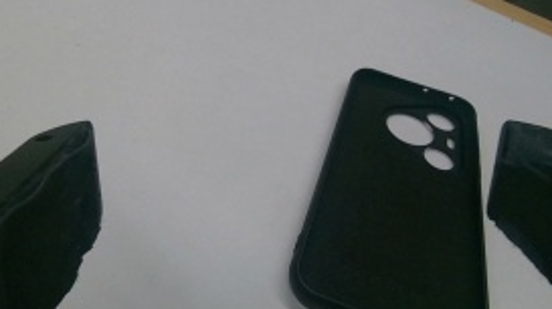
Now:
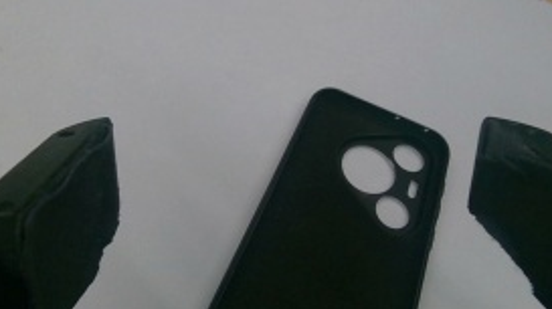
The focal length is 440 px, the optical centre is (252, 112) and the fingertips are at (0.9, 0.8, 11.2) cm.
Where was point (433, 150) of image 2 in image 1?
[461, 114]
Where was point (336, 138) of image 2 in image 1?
[378, 106]
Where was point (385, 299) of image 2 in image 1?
[451, 219]
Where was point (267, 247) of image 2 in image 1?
[341, 182]
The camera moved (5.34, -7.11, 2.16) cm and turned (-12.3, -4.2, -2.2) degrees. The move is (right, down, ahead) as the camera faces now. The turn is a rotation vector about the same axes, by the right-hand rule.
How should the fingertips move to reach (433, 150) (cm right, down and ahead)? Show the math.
In image 1: (461, 114)
Lens distortion: small
Corrected for the turn = (461, 114) rotated by (12.3, 4.2, 2.2) degrees = (509, 26)
Parallax in y = 26 - 150 = -124 px
Pixels from centre = 26 - 112 = -86 px
Depth = (focal length × move down - pixels from centre × move ahead) / parallax = (440 × (-7.11) - (-86) × 2.16) / (-124) = (-3128.4 - (-185.76)) / (-124) = -2942.64 / (-124) = 23.7 cm
Right of the camera = (x - centre x) × depth / focal length = (433 - 252) × 23.7 / 440 = 9.7 cm
Down from the camera = (y - centre y) × depth / focal length = (150 - 112) × 23.7 / 440 = 2.0 cm
Offset = (right, down, depth) - fingertips = (9.7, 2.0, 23.7) - (0.9, 0.8, 11.2) = (8.8, 1.2, 12.5) cm
Would closing now pinch that exact spot? no
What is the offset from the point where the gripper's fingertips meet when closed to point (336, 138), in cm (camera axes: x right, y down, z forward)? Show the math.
In image 1: (378, 106)
Lens distortion: small
Corrected for the turn = (378, 106) rotated by (12.3, 4.2, 2.2) degrees = (420, 14)
Parallax in y = 14 - 138 = -124 px
Pixels from centre = 14 - 112 = -98 px
Depth = (focal length × move down - pixels from centre × move ahead) / parallax = (440 × (-7.11) - (-98) × 2.16) / (-124) = (-3128.4 - (-211.68)) / (-124) = -2916.72 / (-124) = 23.5 cm
Right of the camera = (x - centre x) × depth / focal length = (336 - 252) × 23.5 / 440 = 4.5 cm
Down from the camera = (y - centre y) × depth / focal length = (138 - 112) × 23.5 / 440 = 1.4 cm
Offset = (right, down, depth) - fingertips = (4.5, 1.4, 23.5) - (0.9, 0.8, 11.2) = (3.6, 0.6, 12.3) cm
Would closing now pinch that exact spot? no
